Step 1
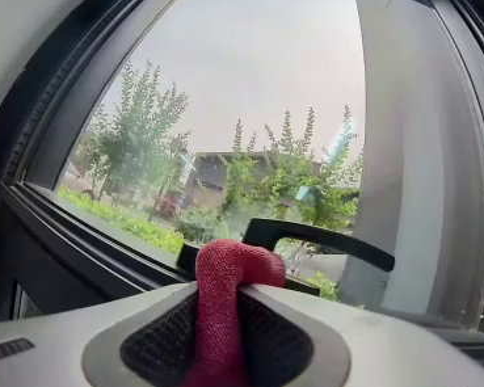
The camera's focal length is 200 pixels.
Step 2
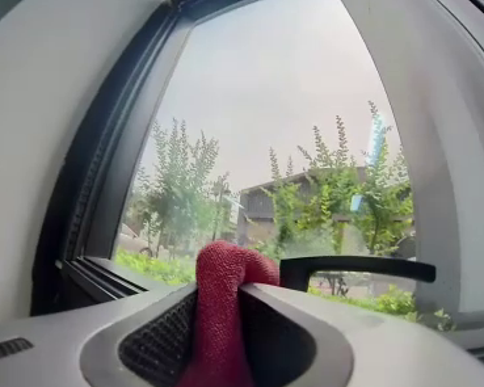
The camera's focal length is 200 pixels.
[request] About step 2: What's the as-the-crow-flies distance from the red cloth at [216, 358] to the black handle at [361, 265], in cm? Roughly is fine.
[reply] About 13 cm, straight-line.
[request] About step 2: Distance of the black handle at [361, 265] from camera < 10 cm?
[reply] no
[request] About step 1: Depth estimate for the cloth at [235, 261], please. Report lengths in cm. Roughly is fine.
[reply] Close to 9 cm.
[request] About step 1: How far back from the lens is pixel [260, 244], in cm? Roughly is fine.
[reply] Close to 16 cm.
